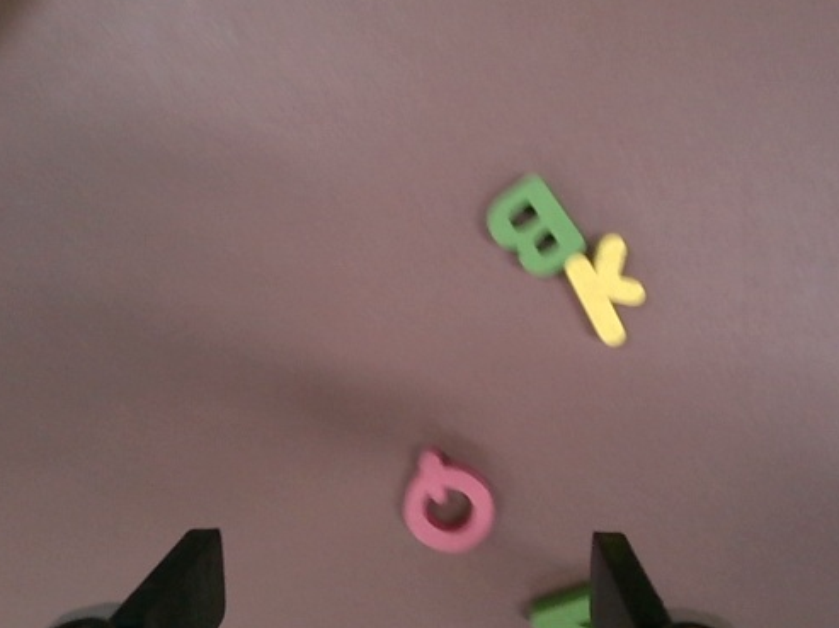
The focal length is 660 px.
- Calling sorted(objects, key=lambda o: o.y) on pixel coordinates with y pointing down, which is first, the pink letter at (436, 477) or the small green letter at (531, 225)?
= the small green letter
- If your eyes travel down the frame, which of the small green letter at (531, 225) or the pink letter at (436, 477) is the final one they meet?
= the pink letter
